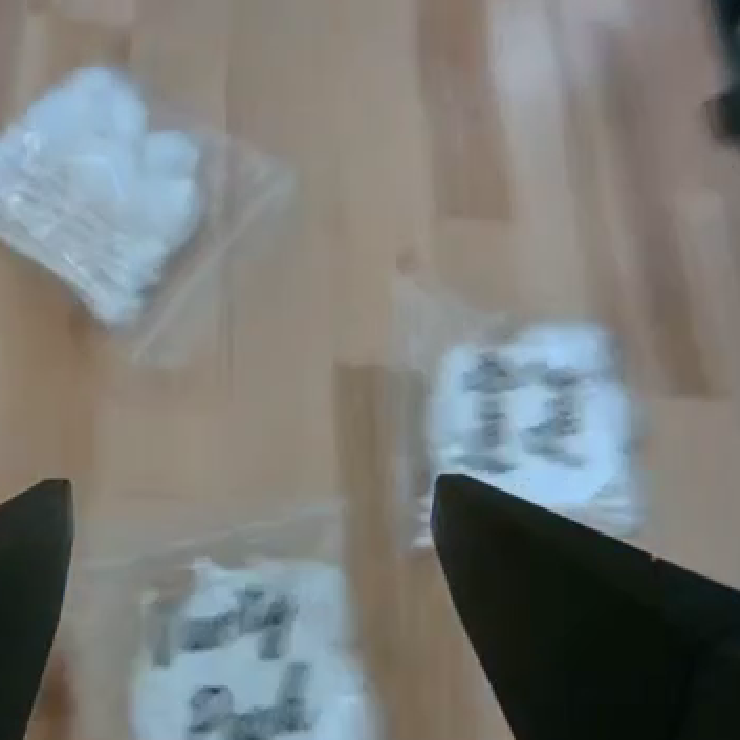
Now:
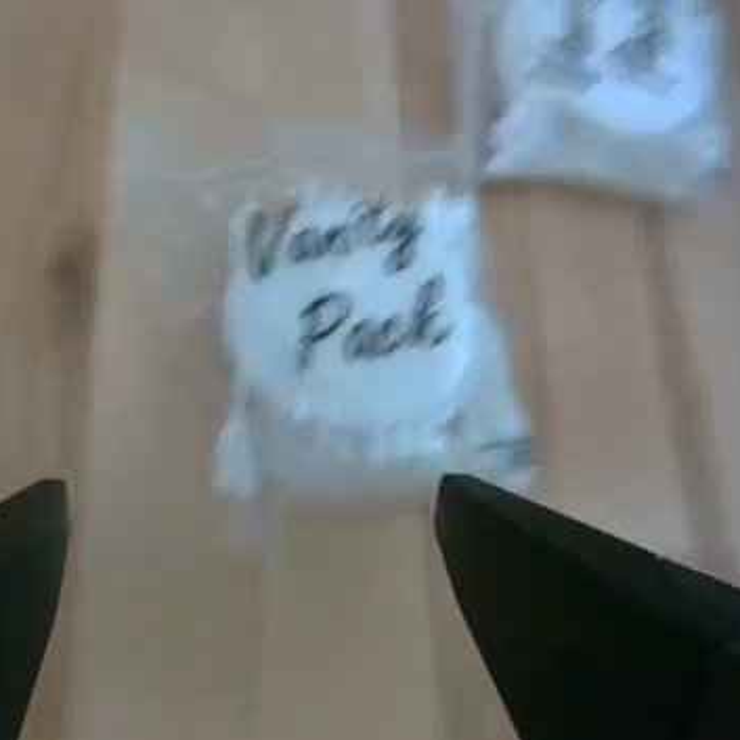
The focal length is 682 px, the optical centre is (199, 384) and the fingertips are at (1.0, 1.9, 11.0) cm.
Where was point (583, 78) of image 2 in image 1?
[500, 465]
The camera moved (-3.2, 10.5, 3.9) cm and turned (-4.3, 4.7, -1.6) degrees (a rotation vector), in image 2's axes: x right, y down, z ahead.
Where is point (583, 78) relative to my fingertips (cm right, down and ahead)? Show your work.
Match in image 1: (500, 465)
Lens distortion: small
With the camera's turn undone = (500, 465) rotated by (4.3, -4.7, 1.6) degrees = (432, 419)
Shift in y = 419 - 78 = 341 px
Pixels from centre = 419 - 384 = 35 px
Depth = (focal length * move down - pixels from centre * move ahead) / shift = (682 * 10.5 - 35 * 3.9) / 341 = (7161 - 136.5) / 341 = 7024.5 / 341 = 20.6 cm
Right of the camera: about 11.8 cm
Down from the camera: about -9.4 cm
Offset = (right, down, depth) - fingertips = (11.8, -9.4, 20.6) - (1.0, 1.9, 11.0) = (10.8, -11.3, 9.6) cm
Between the fingers? no
